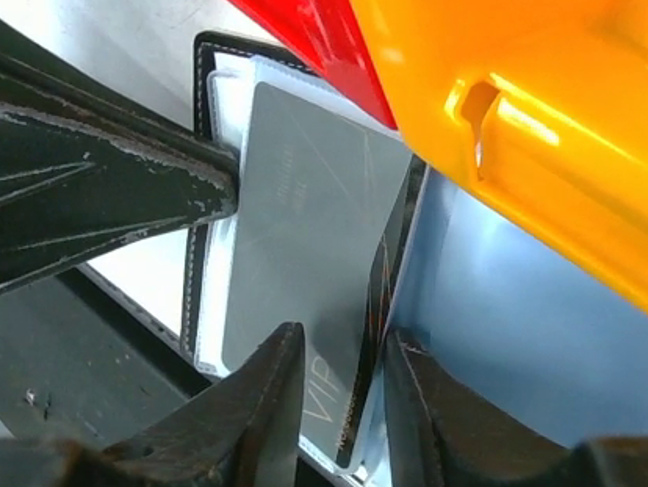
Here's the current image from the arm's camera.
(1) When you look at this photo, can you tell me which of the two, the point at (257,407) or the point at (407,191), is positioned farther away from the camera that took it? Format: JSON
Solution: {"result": "point at (407,191)"}
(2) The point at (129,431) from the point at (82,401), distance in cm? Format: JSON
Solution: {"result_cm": 4}
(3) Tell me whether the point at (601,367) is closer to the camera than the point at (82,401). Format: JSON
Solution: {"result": true}
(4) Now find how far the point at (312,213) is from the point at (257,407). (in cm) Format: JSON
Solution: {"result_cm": 7}
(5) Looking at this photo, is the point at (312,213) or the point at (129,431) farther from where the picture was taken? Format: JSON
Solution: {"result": "point at (129,431)"}
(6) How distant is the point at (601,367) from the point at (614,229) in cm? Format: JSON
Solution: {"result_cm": 5}
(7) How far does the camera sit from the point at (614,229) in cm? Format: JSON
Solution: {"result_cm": 7}
